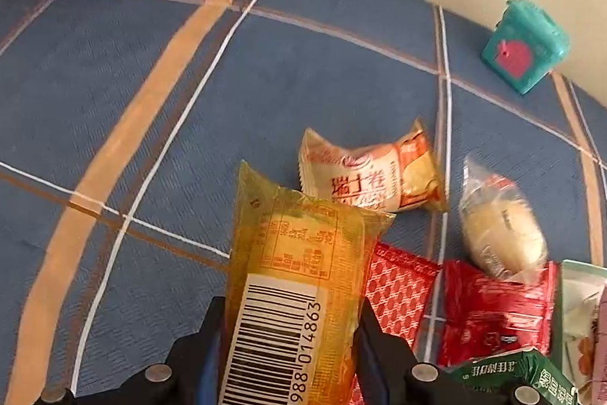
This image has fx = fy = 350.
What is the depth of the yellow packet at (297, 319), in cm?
10.7
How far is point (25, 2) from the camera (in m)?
0.273
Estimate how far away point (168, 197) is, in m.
0.209
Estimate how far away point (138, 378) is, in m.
0.074
